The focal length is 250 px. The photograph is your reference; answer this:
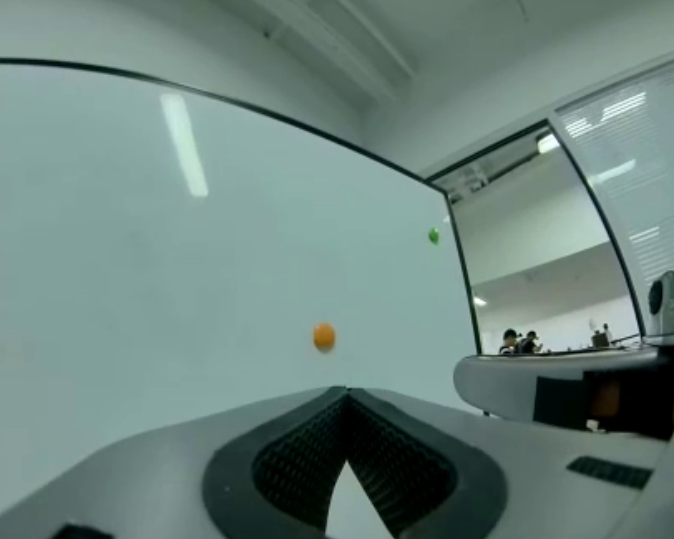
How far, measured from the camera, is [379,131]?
1.93 m

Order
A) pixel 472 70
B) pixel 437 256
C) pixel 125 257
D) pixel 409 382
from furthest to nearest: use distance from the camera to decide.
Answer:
pixel 472 70
pixel 437 256
pixel 409 382
pixel 125 257

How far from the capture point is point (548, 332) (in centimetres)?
277.9

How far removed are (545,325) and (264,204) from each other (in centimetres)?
396.0

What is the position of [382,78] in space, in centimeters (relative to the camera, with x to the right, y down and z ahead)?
(38.6, -164.3, 181.8)

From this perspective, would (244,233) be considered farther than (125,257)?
Yes

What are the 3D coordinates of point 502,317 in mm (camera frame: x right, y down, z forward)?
(2291, 679, 3074)

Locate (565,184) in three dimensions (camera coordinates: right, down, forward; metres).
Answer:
(2.514, -0.930, 2.097)

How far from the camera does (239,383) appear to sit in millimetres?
251

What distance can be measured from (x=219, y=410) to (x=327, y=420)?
207 millimetres

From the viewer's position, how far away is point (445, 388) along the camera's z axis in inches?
15.38

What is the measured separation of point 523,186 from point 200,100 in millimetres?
3329

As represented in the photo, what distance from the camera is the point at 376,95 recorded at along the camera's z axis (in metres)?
1.92

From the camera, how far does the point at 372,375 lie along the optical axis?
33.4 centimetres

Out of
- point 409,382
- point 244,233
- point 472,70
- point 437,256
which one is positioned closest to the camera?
point 244,233

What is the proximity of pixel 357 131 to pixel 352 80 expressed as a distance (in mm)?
450

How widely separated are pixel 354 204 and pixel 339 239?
8.5 centimetres

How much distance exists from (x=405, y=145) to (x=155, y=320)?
1896 mm

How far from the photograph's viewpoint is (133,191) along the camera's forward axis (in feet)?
0.84

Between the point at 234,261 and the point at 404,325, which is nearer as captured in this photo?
the point at 234,261

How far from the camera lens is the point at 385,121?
1.90 metres

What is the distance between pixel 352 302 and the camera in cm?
36.1
